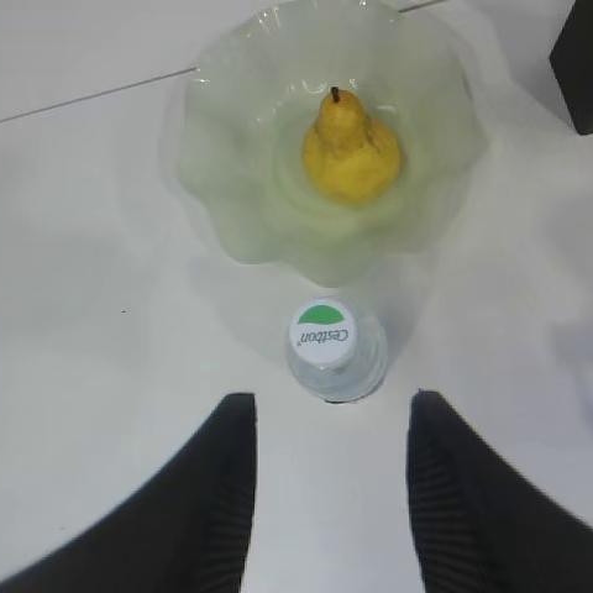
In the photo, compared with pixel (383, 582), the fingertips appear higher.
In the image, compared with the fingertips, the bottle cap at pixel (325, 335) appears higher.
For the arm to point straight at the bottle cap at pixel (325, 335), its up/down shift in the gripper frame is 2.0 in down.
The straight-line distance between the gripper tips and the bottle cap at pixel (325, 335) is 6.2 in.
